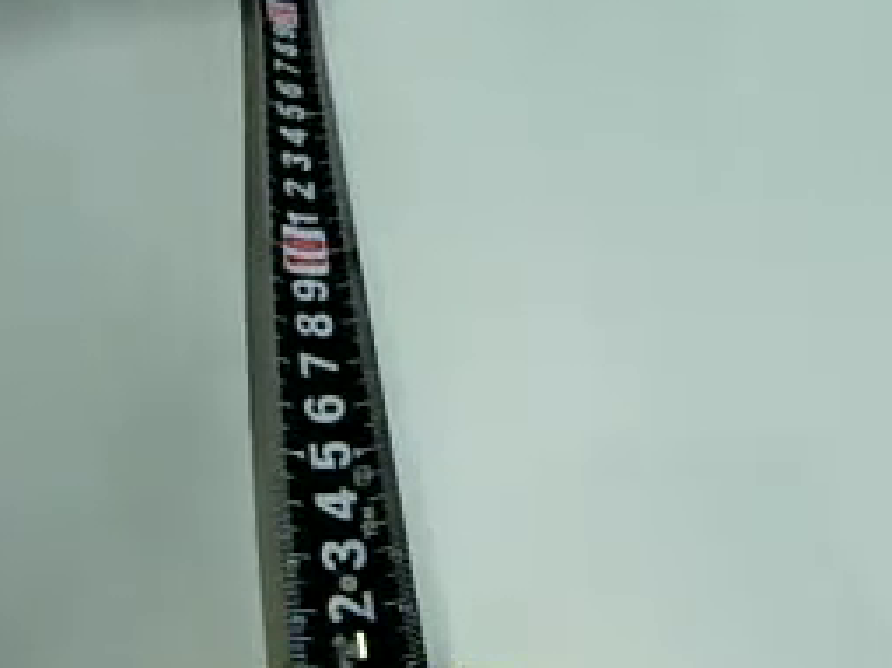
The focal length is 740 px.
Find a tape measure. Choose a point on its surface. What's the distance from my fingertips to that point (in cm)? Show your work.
Where the fingertips would meet: at (393, 648), depth ≈ 12.5 cm
Tape measure: at (355, 655), depth ≈ 11.2 cm
Forward = object depth − fingertip depth = 11.2 − 12.5 = -1.3 cm
Right of the fingertips ≈ -0.7 cm
Down from the fingertips ≈ -0.5 cm
Total distance = √(forward² + right² + down²) = √((-1.3)² + (-0.7)² + (-0.5)²) = 1.6 cm
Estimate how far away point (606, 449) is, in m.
0.157
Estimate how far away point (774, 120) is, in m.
0.220
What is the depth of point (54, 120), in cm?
20.7
